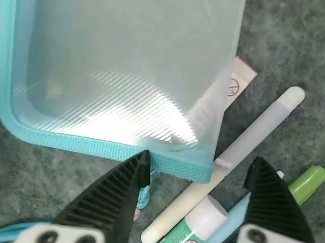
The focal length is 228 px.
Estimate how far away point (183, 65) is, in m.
0.141
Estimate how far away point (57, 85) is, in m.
0.141
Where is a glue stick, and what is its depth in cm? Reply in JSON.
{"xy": [204, 221], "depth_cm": 14.4}
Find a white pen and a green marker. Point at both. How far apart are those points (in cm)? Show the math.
White pen: pixel (243, 151), depth ≈ 14.4 cm
Green marker: pixel (305, 185), depth ≈ 15.1 cm
Difference in the image plane ≈ 4.8 cm
Depth difference = 15.1 − 14.4 = 0.7 cm
Distance = √(difference in the image plane² + depth difference²) = √(4.8² + 0.7²) = 4.9 cm
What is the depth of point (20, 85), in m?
0.141
